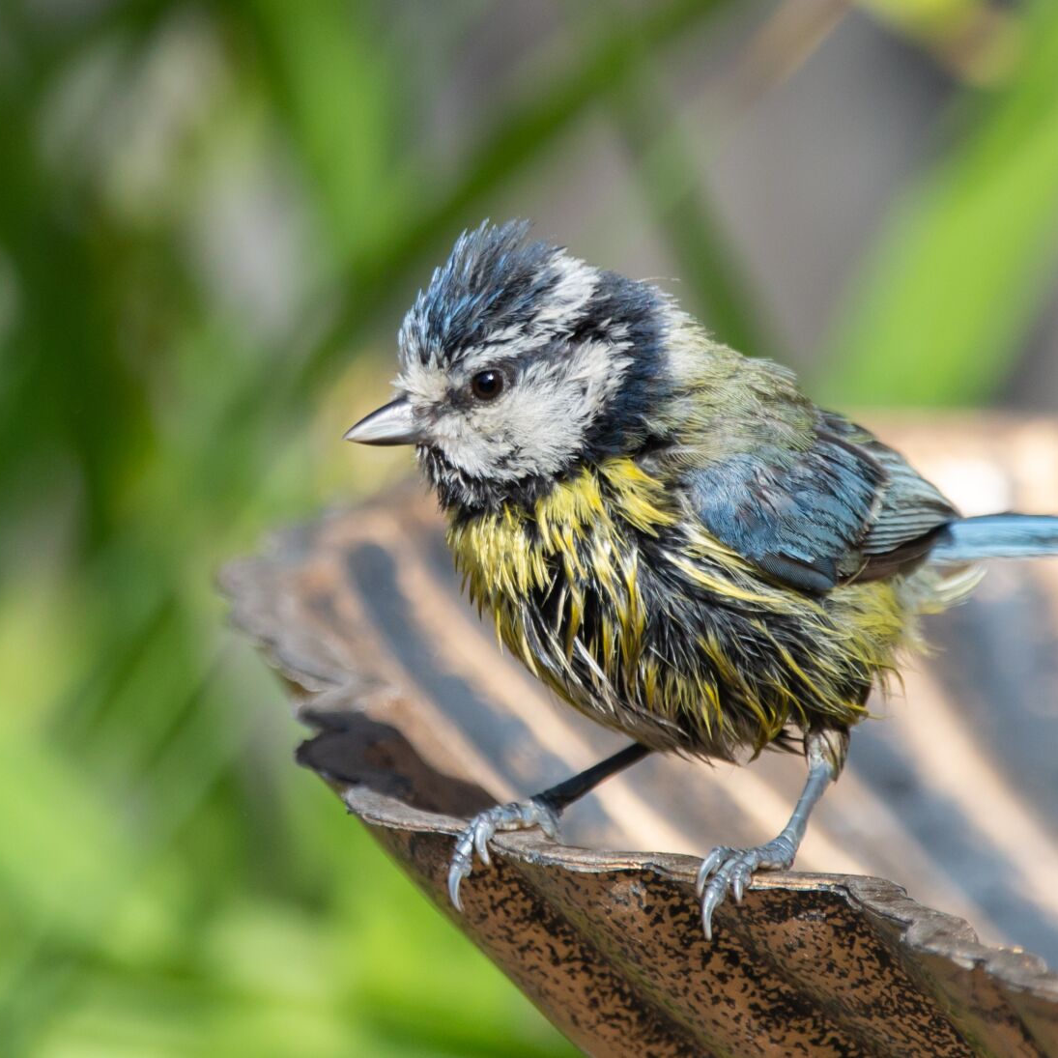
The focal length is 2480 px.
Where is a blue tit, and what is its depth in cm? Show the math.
Location: (675, 525)
Opposite edges: (403, 321), (873, 685)
Apparent size = sqrt((873 - 403)**2 + (685 - 321)**2) = 594 px
Real size ~ 7.2 cm
Distance = focal length * real size / apparent size = 2480 * 7.2 / 594 = 30.1 cm
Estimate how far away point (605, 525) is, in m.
0.291
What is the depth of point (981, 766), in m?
0.351
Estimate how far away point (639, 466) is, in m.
0.296
